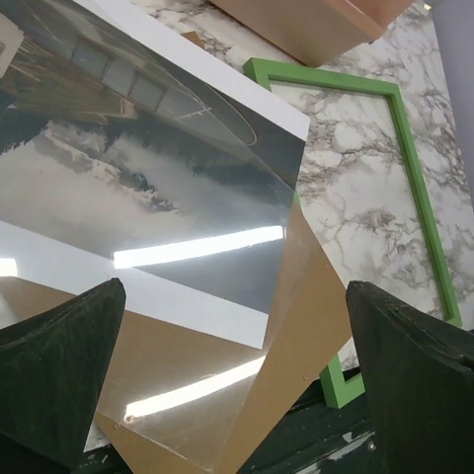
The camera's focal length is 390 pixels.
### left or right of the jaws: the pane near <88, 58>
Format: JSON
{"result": "left"}

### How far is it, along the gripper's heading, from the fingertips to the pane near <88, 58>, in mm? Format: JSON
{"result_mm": 285}

